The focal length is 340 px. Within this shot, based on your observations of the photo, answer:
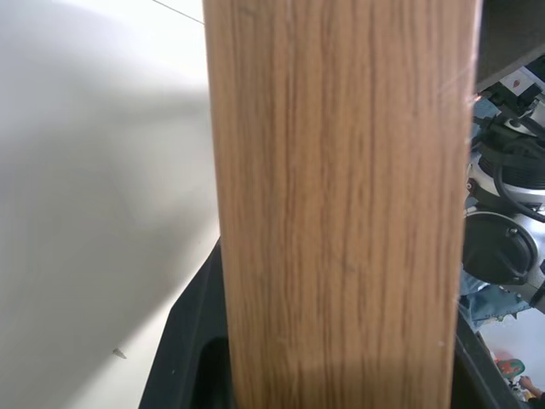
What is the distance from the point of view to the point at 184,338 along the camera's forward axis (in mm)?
63

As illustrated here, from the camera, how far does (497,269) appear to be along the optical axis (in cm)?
27.9

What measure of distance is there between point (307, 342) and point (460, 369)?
0.032 meters

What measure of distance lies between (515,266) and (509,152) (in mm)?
95

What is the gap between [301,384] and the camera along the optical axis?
0.188ft

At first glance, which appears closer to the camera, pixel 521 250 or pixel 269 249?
pixel 269 249

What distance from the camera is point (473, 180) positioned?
0.280 m

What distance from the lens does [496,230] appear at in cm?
27.4

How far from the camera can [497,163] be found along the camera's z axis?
0.850 ft

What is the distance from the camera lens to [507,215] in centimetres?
27.0

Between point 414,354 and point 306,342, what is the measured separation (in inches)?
0.72

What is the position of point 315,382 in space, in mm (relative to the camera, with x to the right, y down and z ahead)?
(7, 30, 57)

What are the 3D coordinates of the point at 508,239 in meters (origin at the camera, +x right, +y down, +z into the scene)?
(0.193, 0.027, 0.270)

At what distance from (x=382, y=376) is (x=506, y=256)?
27.9 cm

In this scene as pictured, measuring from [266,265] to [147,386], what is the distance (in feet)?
0.101

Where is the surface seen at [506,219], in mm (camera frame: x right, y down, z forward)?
(190, 11, 270)

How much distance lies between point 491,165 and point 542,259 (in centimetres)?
8.6

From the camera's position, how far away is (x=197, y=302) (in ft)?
0.226

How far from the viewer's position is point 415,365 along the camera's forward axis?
0.056 meters

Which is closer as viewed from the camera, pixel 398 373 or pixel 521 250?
pixel 398 373

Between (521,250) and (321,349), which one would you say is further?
(521,250)
